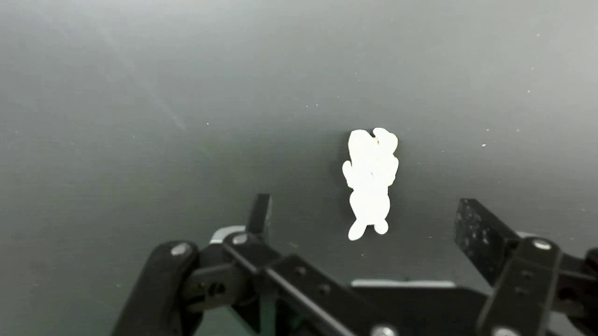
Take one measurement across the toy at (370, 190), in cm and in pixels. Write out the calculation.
True span ≈ 8.0 cm
Edges: (369, 133), (371, 225)
Span in pixels = √((371 − 369)² + (225 − 133)²) = 92 px
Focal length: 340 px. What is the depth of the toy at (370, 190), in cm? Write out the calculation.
Depth = focal length × true span ÷ span in pixels = 340 × 8.0 ÷ 92 = 29.6 cm
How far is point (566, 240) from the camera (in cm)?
31.5
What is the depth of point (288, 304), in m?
0.09
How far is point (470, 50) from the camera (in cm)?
27.2
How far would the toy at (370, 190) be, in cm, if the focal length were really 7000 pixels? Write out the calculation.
Depth = focal length × true span ÷ span in pixels = 7000 × 8.0 ÷ 92 = 608.7 cm
